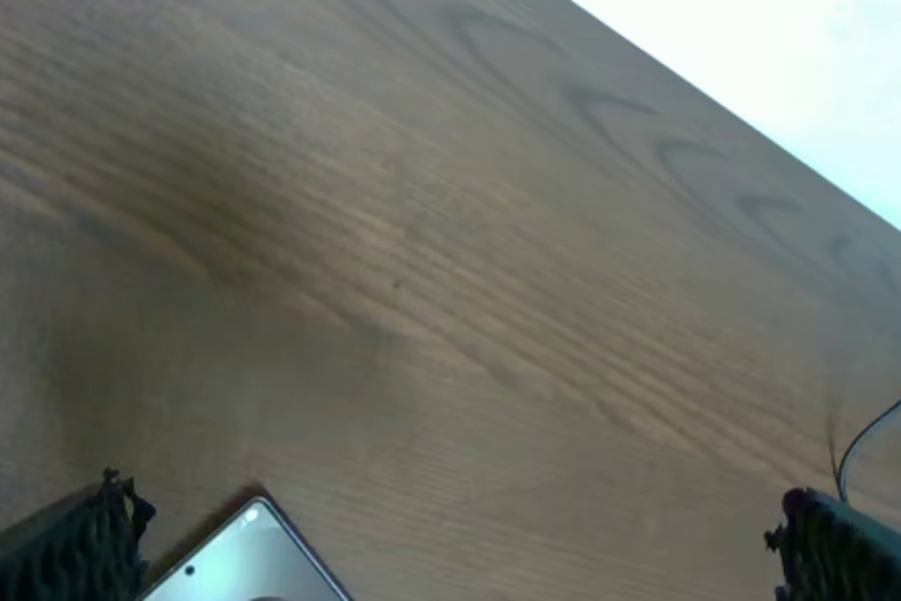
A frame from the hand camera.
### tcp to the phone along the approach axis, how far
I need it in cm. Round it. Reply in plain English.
Close to 12 cm.

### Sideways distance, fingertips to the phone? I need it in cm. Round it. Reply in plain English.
Roughly 9 cm left for the phone.

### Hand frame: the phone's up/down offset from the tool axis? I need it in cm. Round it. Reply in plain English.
Just 17 cm down.

